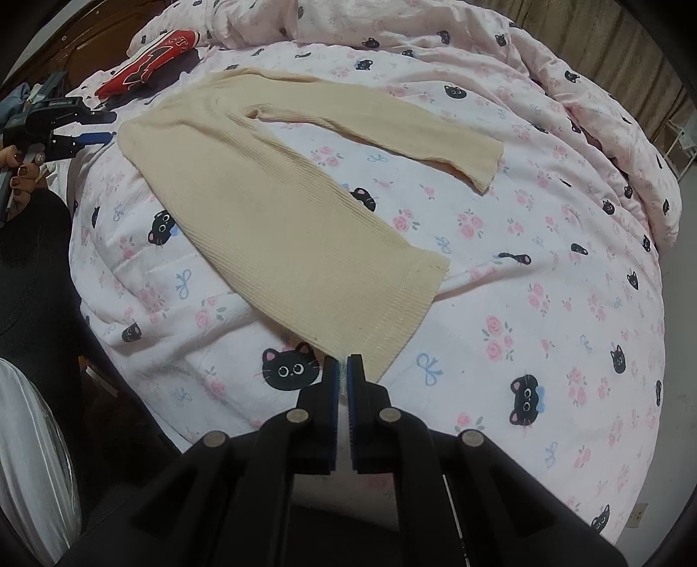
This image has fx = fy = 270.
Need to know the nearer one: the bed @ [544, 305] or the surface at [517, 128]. the bed @ [544, 305]
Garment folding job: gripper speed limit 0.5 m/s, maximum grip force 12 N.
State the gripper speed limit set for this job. 0.5 m/s
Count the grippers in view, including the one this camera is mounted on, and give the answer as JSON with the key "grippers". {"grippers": 2}
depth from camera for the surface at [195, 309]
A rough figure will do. 15 cm
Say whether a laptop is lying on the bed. No, there is no laptop on the bed.
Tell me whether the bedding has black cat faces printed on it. Yes, black cat faces are printed on the bedding.
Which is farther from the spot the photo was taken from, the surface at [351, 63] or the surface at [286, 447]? the surface at [351, 63]
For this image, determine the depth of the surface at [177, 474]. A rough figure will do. 5 cm
